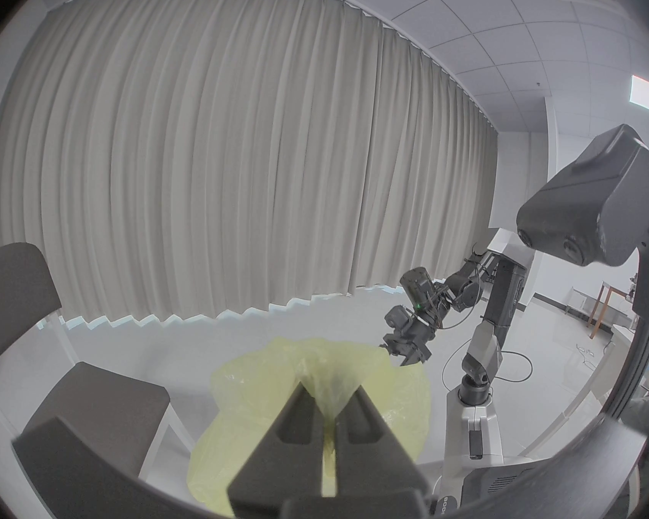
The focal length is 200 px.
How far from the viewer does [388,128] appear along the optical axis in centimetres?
150.3

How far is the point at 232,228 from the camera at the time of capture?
48.81 inches

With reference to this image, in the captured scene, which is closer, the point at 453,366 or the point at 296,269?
the point at 453,366

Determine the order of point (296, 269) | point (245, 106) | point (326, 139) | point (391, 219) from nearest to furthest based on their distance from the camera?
point (245, 106) < point (326, 139) < point (296, 269) < point (391, 219)

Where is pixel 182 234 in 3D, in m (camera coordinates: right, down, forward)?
(-0.915, -0.164, 1.104)

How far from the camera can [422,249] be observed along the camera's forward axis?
2145 mm

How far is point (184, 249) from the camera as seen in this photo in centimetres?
113.0

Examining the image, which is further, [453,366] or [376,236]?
[376,236]

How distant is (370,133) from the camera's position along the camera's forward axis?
1445 millimetres

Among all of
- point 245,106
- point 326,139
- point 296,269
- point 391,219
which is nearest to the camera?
point 245,106

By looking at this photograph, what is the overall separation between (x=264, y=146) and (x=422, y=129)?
1.587 meters

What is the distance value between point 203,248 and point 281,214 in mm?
583

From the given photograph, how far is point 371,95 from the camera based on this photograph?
52.54 inches

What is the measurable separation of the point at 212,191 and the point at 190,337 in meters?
0.953

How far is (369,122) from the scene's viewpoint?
1.414 metres

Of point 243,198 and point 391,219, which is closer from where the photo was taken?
point 243,198

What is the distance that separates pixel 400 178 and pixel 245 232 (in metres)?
1.473

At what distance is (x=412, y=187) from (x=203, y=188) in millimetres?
1814

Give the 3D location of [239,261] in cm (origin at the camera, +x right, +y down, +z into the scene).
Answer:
(-59.2, 1.5, 130.4)

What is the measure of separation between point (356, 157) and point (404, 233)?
36.28 inches

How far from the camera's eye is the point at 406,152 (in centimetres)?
170.0

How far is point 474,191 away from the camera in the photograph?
2.358 m

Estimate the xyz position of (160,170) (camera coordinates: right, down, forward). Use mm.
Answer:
(-1014, -557, 938)
